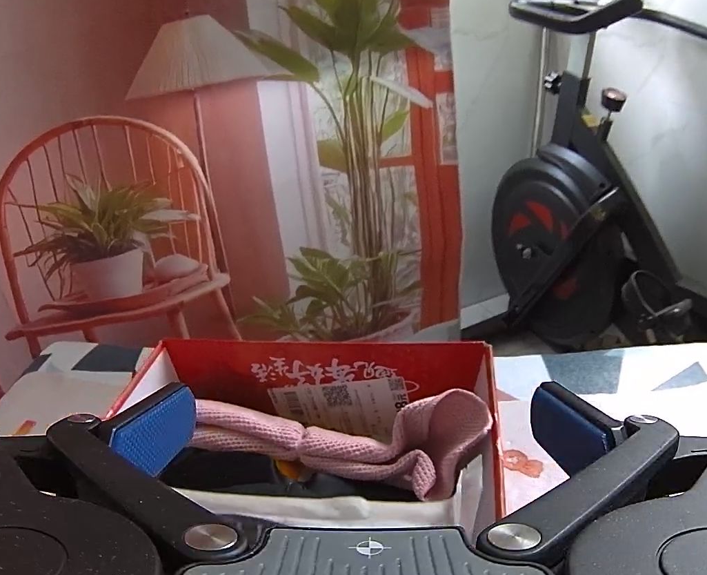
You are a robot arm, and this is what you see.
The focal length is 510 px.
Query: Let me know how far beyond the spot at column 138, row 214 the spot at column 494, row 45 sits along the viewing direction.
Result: 42.3 centimetres
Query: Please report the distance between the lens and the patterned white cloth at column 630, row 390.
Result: 51.7 centimetres
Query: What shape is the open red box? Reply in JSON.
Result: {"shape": "rectangular"}
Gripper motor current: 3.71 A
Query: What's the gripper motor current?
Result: 3.71 A
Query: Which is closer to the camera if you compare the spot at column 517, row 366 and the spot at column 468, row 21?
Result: The spot at column 517, row 366
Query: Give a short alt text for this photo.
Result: Robot gripper facing an open box of pink fabric
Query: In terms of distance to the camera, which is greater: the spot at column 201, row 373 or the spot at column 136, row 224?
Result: The spot at column 136, row 224
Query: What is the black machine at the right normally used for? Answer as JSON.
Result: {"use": "indoor cycling exercise"}
